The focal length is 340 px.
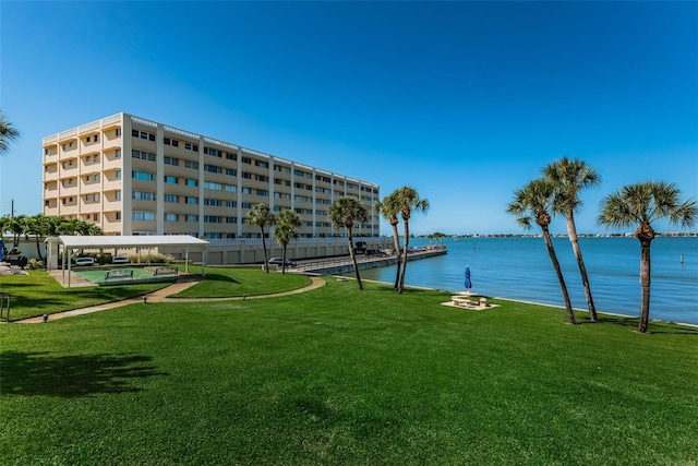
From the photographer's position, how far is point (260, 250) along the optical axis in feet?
217

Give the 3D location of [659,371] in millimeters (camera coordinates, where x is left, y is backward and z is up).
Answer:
(-9560, -10516, -4268)

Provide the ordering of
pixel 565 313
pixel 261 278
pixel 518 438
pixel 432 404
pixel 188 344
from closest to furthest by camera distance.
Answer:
pixel 518 438
pixel 432 404
pixel 188 344
pixel 565 313
pixel 261 278

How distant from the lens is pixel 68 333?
12.1 metres

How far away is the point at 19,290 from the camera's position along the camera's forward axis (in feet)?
65.8

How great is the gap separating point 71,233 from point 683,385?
181 feet

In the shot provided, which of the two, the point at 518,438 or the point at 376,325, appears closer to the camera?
the point at 518,438

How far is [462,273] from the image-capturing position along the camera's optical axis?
205 ft

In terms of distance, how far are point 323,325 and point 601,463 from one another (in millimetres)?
10613

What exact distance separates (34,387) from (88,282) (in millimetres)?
21083

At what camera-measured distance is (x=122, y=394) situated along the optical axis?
743 centimetres

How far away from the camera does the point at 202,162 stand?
6044cm

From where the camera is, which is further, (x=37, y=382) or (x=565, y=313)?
(x=565, y=313)

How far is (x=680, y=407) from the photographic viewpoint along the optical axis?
801 cm

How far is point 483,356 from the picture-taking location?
11234mm

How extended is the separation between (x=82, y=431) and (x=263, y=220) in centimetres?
3930

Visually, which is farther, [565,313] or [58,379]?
[565,313]

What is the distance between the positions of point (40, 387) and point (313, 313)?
38.0 feet

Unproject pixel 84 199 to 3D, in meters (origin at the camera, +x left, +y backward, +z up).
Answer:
(42.67, -55.06, 5.45)

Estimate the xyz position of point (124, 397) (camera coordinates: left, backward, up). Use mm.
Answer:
(4792, -7297, -3521)

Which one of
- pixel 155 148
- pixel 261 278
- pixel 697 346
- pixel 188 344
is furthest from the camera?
pixel 155 148

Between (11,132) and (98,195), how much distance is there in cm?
4674

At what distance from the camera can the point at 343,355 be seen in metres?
10.9
